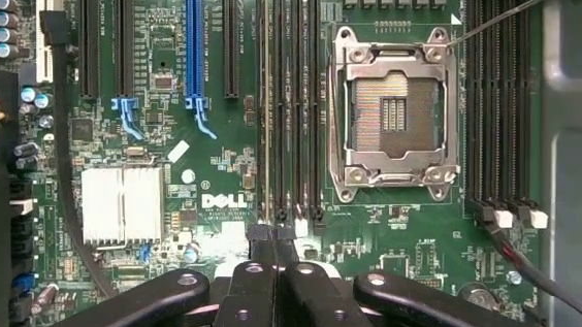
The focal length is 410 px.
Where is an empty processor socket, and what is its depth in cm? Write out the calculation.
Location: (395, 113)
Opposite edges: (391, 43), (394, 187)
Size in pixels = √((394 − 391)² + (187 − 43)²) = 144 px
Actual size ≈ 8.4 cm
Distance = focal length × actual size / size in pixels = 410 × 8.4 / 144 = 23.9 cm
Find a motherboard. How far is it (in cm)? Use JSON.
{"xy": [181, 161], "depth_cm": 23.8}
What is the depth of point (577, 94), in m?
0.22
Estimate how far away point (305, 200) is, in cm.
23.7
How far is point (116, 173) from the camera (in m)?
0.23
